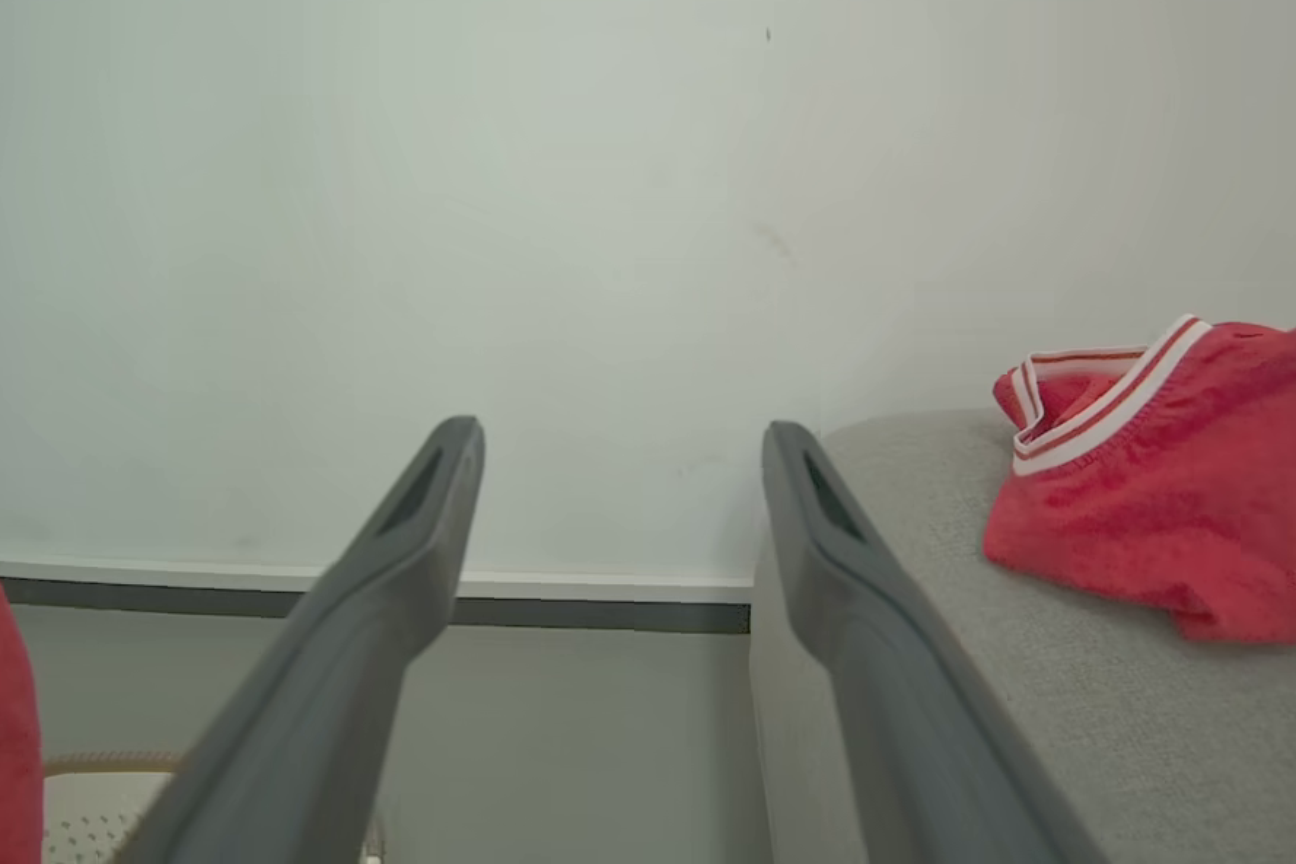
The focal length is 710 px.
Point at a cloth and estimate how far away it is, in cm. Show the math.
Pixel: (1258, 487)
Endpoints: (1259, 640), (1266, 328)
Span in pixels = √((1266 − 1259)² + (640 − 328)²) = 312 px
Real span ≈ 12.4 cm
Distance = focal length × real span ÷ span in pixels = 710 × 12.4 ÷ 312 = 28.2 cm
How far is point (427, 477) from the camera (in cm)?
9.5
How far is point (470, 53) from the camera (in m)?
0.554
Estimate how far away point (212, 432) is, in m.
0.711
